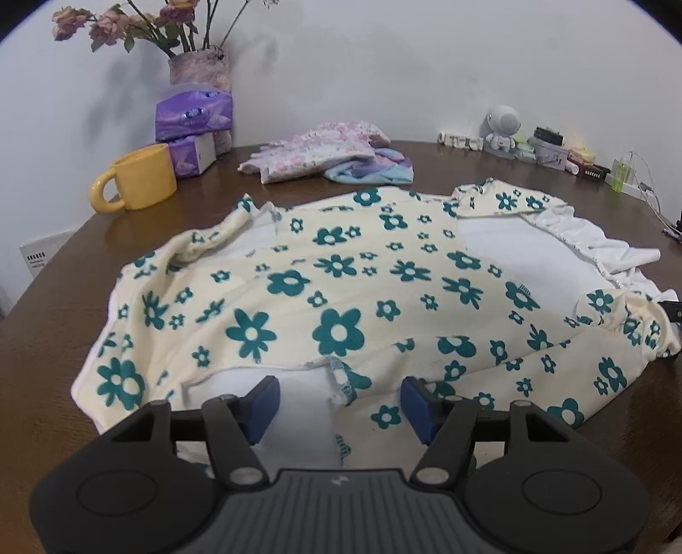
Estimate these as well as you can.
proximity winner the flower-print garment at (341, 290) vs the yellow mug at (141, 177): The flower-print garment
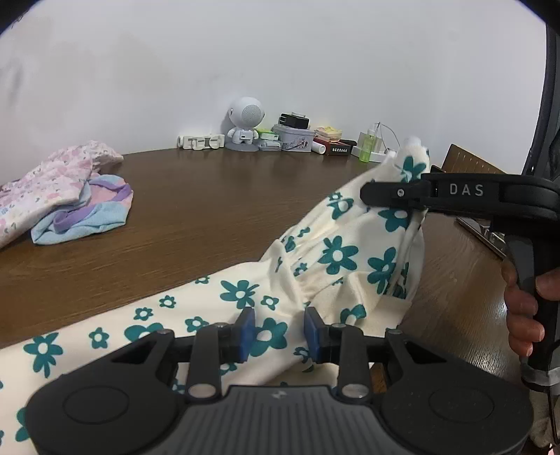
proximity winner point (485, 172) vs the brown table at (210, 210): The brown table at (210, 210)
